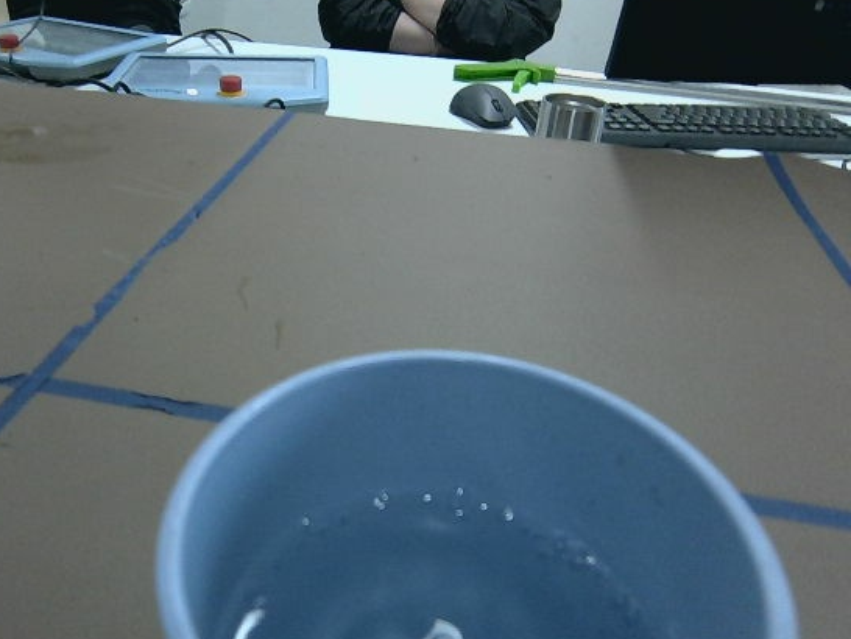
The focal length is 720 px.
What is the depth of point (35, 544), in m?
0.24
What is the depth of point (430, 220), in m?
0.47
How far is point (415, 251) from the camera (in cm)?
43.1
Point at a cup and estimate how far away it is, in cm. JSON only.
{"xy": [568, 116], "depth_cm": 63.2}
